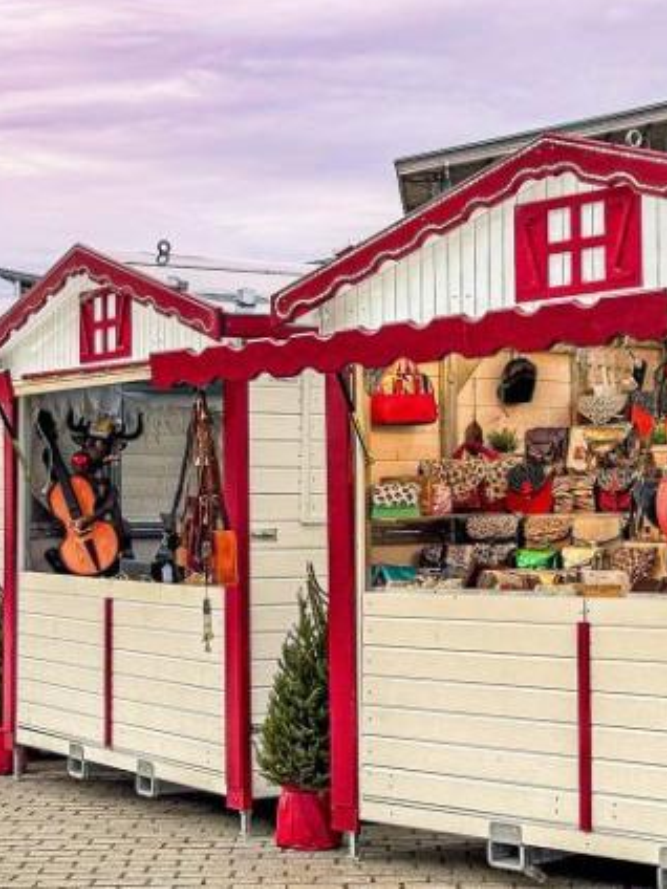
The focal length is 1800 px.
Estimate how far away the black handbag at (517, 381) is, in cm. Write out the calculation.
Opposite edges: (516, 356), (516, 406)
Real span ~ 24.7 cm
Span in the image = 406 - 356 = 50 px
Depth = focal length * real span / span in the image = 1800 * 24.7 / 50 = 889.2 cm
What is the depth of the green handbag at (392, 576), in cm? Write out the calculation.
Opposite edges: (372, 575), (417, 575)
Real span ~ 20.1 cm
Span in the image = 417 - 372 = 45 px
Depth = focal length * real span / span in the image = 1800 * 20.1 / 45 = 804.0 cm
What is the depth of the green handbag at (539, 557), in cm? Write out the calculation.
Opposite edges: (514, 558), (559, 558)
Real span ~ 19.8 cm
Span in the image = 559 - 514 = 45 px
Depth = focal length * real span / span in the image = 1800 * 19.8 / 45 = 792.0 cm
